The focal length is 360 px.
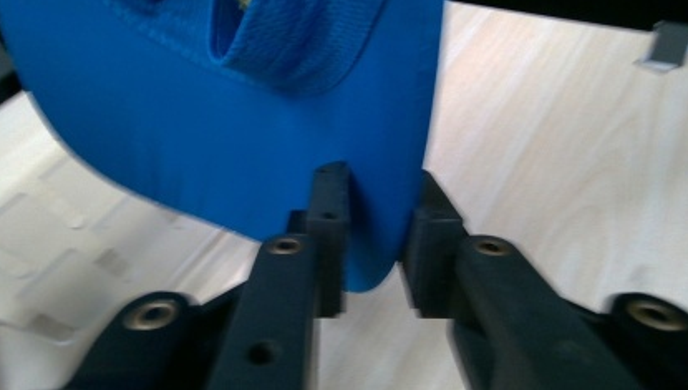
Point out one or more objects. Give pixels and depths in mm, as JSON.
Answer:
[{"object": "blue brim", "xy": [226, 120], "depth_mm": 137}]

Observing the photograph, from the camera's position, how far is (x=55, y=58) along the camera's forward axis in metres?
0.127

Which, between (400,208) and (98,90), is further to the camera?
(98,90)

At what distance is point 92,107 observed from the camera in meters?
0.138

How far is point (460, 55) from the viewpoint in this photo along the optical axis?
0.946ft

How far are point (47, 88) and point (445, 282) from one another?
0.154m

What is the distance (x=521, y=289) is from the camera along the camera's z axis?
0.205ft

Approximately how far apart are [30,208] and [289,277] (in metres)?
0.208

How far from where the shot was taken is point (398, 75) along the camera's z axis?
7.7 cm

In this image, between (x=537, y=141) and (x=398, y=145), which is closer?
(x=398, y=145)

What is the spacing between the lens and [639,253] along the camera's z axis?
0.178 m

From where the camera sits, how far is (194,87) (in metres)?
0.132

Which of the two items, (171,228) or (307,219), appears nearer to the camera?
(307,219)

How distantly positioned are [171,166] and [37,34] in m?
0.061

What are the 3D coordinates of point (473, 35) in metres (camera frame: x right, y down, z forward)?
(0.109, -0.134, 0.300)

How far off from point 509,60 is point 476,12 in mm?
74

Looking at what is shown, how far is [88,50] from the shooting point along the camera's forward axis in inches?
4.99

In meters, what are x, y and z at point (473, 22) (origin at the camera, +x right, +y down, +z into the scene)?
(0.113, -0.150, 0.310)
